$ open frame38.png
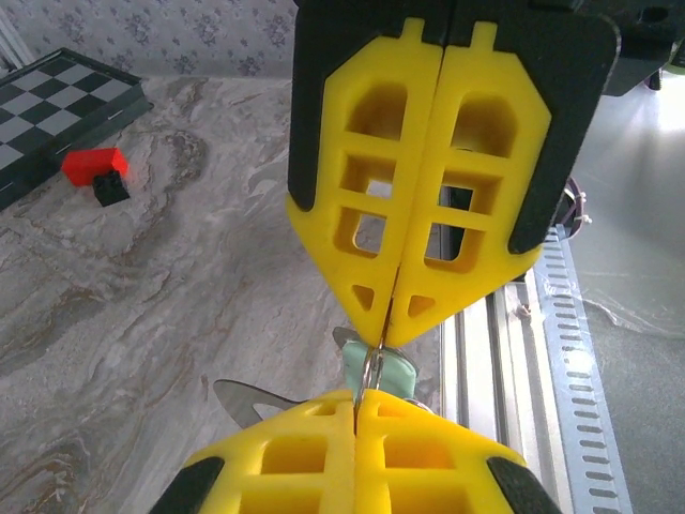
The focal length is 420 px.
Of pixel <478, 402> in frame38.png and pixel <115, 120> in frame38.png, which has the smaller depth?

pixel <478, 402> in frame38.png

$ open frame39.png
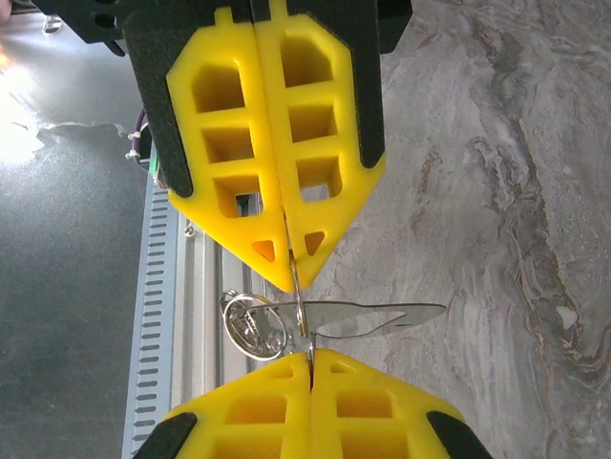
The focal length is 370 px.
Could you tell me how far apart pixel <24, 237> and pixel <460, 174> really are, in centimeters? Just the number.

50.1

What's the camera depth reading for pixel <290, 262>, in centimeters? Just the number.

9.2

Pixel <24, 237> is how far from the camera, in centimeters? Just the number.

41.1

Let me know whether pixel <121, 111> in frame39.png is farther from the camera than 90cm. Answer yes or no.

no

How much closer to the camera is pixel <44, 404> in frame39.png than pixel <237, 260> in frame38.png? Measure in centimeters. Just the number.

9.3

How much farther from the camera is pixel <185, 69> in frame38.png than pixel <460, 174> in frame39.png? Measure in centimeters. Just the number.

29.0

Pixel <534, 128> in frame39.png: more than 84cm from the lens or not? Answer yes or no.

no

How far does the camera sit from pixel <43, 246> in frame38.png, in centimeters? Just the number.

44.8

